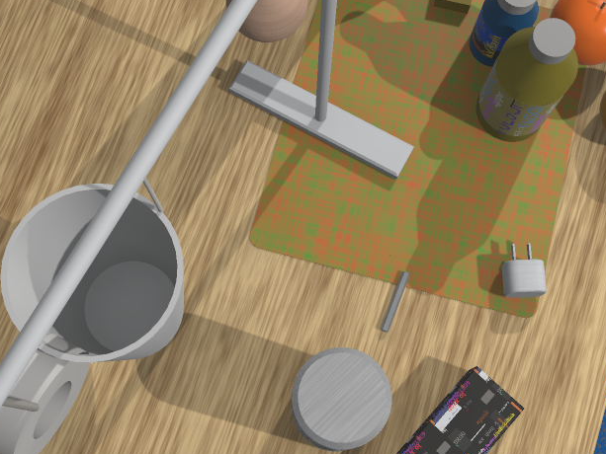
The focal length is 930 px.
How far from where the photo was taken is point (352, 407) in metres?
0.612

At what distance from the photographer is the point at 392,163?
2.517ft

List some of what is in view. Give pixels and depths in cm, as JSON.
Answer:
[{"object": "ball", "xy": [273, 4], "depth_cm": 43.3}, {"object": "cup", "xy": [111, 282], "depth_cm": 56.7}, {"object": "bottle", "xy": [504, 16], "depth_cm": 72.6}]

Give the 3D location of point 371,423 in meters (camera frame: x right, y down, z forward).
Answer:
(0.044, 0.128, 0.609)

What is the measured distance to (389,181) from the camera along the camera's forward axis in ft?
2.546

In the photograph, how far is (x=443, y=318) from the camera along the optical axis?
29.50 inches

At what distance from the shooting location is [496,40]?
0.755 meters

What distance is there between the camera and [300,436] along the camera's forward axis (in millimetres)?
726

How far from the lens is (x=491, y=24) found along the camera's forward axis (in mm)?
738

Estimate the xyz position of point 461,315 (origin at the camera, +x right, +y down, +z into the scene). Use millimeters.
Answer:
(127, 71, 750)

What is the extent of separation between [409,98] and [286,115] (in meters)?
0.108

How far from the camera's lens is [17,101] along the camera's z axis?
2.597ft
